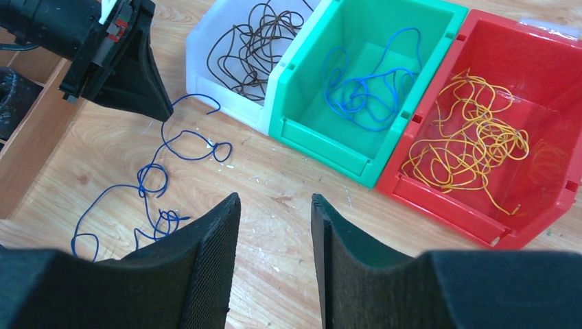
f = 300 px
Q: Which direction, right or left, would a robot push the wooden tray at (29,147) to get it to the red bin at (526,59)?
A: Right.
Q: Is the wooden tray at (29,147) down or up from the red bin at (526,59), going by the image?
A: Down.
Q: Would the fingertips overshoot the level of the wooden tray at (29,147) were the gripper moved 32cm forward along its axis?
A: Yes.
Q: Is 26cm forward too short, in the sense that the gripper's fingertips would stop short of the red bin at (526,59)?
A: No.
